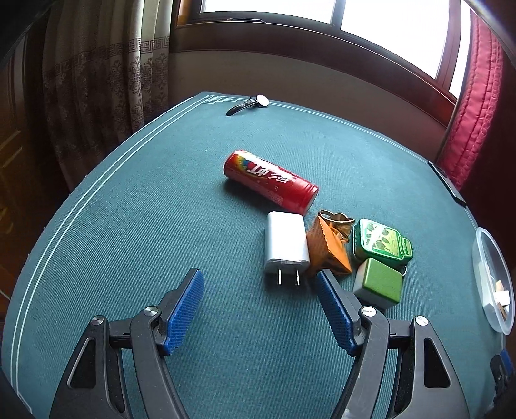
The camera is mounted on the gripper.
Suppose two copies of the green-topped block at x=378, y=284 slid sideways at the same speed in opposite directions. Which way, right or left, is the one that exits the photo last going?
Left
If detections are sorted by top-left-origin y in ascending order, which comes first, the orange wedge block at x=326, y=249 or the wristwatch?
The wristwatch
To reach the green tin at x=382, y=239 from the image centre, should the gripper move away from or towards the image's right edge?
Towards
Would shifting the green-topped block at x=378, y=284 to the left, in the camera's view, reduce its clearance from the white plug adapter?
Yes
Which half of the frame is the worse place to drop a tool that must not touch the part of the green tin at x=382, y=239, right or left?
Right
